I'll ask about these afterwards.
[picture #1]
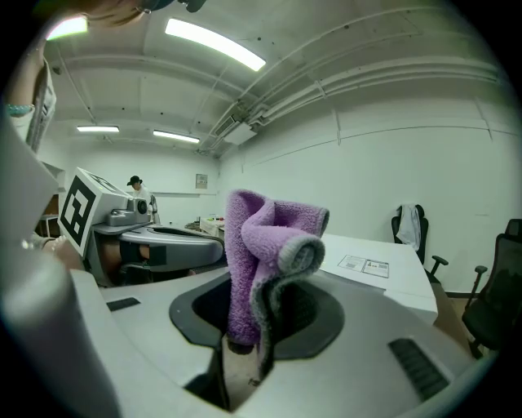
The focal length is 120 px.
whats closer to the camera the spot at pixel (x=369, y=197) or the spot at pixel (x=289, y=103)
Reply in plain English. The spot at pixel (x=369, y=197), it seems.
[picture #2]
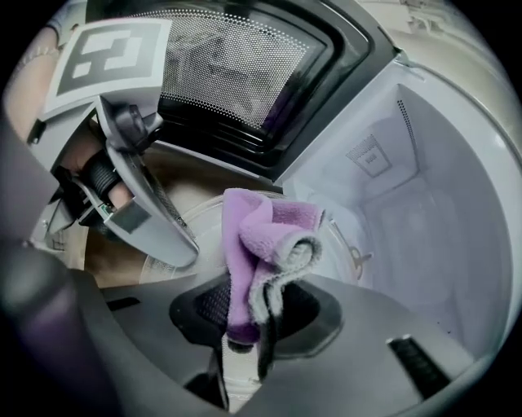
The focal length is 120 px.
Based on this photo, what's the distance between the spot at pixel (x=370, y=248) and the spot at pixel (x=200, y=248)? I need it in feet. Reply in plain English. approx 1.1 ft
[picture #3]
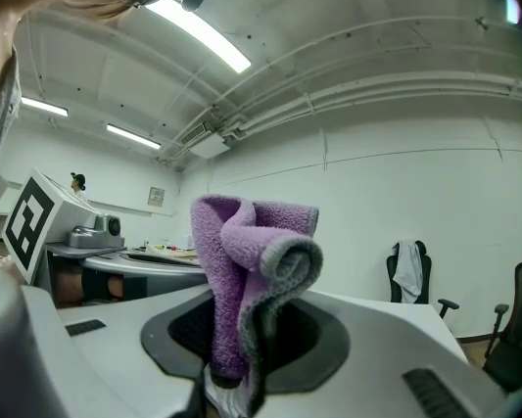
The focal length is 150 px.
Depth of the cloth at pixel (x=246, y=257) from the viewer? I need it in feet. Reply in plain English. Approximately 0.2 ft.
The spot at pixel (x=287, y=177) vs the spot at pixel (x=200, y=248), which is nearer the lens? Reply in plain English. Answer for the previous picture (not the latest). Should be the spot at pixel (x=200, y=248).
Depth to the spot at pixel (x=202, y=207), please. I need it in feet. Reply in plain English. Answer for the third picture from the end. Depth: 14.7 ft.
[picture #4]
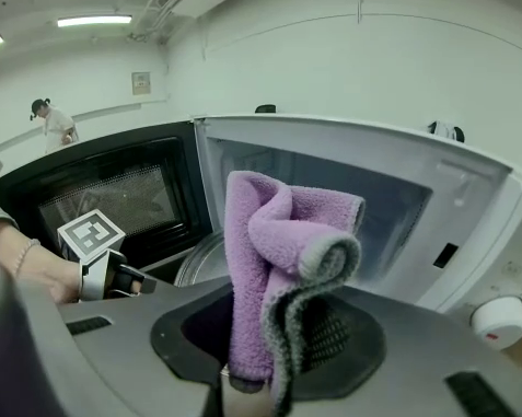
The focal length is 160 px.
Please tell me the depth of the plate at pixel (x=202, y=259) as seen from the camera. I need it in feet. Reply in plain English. Around 0.9 ft.
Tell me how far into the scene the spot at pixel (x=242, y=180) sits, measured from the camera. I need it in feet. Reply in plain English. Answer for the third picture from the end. Estimated at 0.7 ft.
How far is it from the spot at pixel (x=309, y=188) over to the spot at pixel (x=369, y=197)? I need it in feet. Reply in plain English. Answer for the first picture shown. Close to 3.1 ft.
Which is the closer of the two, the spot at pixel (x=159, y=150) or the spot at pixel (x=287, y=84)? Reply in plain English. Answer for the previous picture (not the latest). Closer: the spot at pixel (x=287, y=84)
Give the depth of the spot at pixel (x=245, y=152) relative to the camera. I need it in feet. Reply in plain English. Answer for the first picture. Somewhere near 11.4 ft.
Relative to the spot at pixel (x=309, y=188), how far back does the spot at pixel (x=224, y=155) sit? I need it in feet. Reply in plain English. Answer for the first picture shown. The spot at pixel (x=224, y=155) is 8.1 ft farther back.
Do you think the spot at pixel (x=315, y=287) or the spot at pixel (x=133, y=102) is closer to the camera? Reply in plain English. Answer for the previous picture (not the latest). The spot at pixel (x=315, y=287) is in front.
